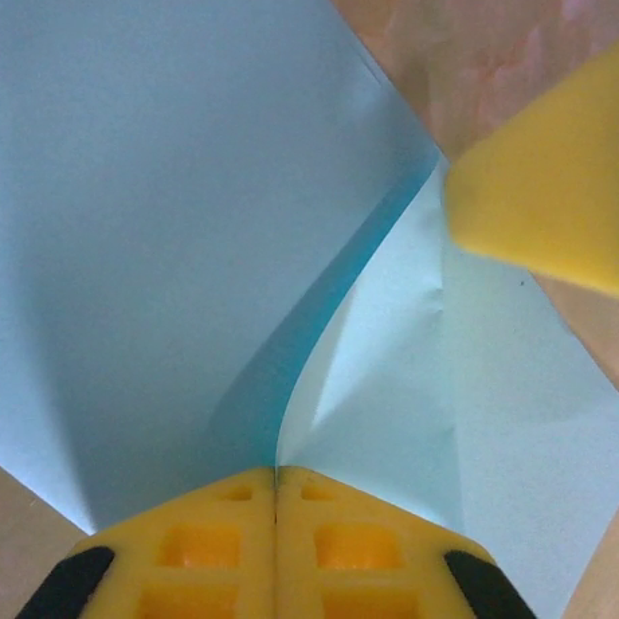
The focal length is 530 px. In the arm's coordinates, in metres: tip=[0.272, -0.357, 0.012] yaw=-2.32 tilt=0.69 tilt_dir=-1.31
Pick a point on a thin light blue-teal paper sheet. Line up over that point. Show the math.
Thin light blue-teal paper sheet: at (122, 188)
Going straight down, the gripper lands at: (275, 461)
Gap right in the picture ≈ -0.027 m
Gap up in the picture ≈ 0.047 m
Picture right, in the arm's axes = (cos(yaw), sin(yaw)) = (cos(-2.32), sin(-2.32)) = (-0.681, -0.732)
Picture up, in the arm's axes = (-sin(yaw), cos(yaw)) = (0.732, -0.681)
Move = gap right × picture right + gap up × picture up = -0.027 × (-0.681, -0.732) + 0.047 × (0.732, -0.681) = (0.053, -0.012) m
New position = tip + move = (0.272, -0.357) + (0.053, -0.012) = (0.325, -0.369) m
Distance to move = √(0.053² + (-0.012)²) = 0.054 m
Lined up to begin with (within 0.02 m)? 0.054 ≥ 0.02, so no
